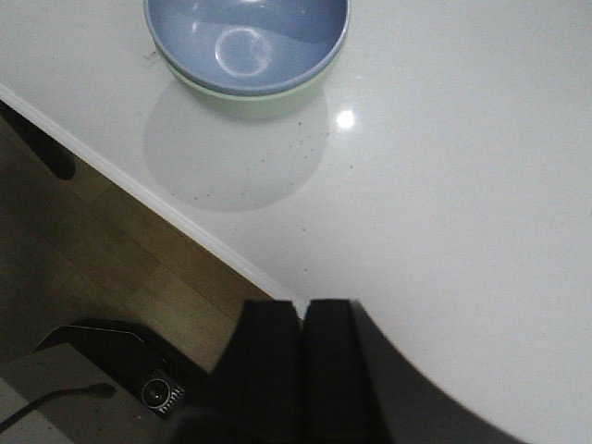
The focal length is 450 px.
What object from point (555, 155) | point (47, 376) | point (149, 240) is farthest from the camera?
point (149, 240)

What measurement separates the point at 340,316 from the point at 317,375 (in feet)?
0.074

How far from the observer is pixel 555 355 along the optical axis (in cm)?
29.7

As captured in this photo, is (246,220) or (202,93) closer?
(202,93)

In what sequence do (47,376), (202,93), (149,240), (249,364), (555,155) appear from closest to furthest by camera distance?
(249,364), (202,93), (555,155), (47,376), (149,240)

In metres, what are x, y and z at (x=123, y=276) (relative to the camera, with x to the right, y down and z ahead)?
(-0.414, 0.158, 1.119)

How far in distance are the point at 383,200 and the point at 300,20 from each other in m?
0.153

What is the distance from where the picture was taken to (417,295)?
0.310 m

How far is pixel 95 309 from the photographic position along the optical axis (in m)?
1.089

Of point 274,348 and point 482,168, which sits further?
point 482,168

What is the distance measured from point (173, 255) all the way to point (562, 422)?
0.975 m

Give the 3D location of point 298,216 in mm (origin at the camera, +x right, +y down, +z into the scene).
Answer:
(4, 4, 329)

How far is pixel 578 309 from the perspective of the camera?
30.9cm

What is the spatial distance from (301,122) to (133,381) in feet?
2.424

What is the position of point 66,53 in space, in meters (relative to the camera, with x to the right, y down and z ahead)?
(-0.186, -0.129, 0.376)

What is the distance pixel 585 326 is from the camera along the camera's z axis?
0.305 m

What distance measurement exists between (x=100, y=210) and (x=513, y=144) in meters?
1.064

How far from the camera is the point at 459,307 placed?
308 millimetres

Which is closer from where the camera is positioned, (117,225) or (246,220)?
(246,220)

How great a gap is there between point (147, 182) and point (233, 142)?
2.77 inches

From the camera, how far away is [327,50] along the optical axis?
322 millimetres

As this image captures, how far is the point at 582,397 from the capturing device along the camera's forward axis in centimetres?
28.8

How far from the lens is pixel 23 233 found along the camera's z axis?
1156 millimetres
